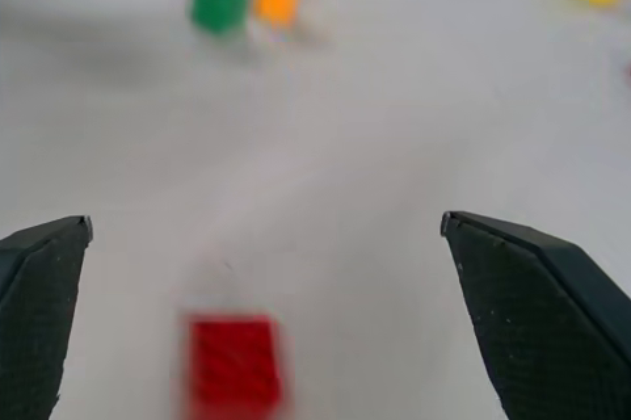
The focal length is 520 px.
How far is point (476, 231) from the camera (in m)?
0.092
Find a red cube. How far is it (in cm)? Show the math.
Location: (234, 391)
Edge pixels: (184, 381), (282, 381)
Size in the image = 282 - 184 = 98 px
True size ≈ 3.0 cm
Depth = focal length · true size / size in the image = 520 · 3.0 / 98 = 15.9 cm
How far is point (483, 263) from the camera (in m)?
0.090
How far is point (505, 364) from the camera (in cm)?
8.1
